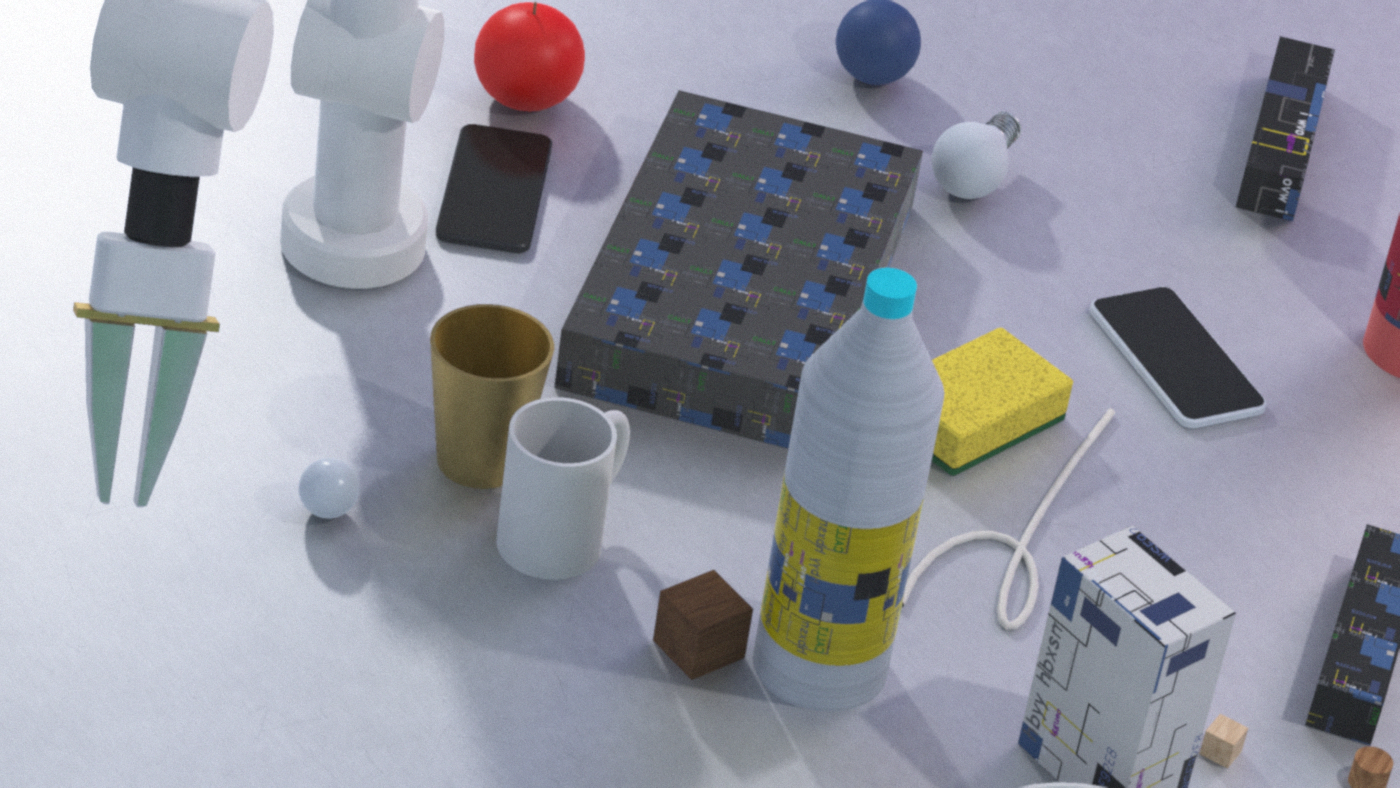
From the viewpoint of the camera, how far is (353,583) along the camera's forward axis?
2.52 meters

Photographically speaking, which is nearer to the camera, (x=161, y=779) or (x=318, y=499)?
(x=161, y=779)

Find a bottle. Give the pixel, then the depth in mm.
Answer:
(850, 505), 2369 mm

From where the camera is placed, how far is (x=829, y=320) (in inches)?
106.62

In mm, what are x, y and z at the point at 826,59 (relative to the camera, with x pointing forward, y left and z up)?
(3060, -100, 263)

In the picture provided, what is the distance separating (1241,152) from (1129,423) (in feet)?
1.22

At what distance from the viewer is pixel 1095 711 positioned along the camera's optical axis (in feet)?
7.86

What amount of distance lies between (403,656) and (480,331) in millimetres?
251

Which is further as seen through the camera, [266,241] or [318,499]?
[266,241]

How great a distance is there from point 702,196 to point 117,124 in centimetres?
44.3

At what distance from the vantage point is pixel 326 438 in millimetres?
2627

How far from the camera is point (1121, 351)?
2.81 meters

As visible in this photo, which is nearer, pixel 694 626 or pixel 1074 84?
pixel 694 626

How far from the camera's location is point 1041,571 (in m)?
2.61

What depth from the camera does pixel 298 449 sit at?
2615 mm

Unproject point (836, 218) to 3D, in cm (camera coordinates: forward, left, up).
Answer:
(280.4, -9.8, 12.7)

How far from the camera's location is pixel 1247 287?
288.9 centimetres

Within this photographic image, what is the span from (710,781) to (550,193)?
61.6 cm

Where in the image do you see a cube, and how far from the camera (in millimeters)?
(1223, 741), 2470 millimeters
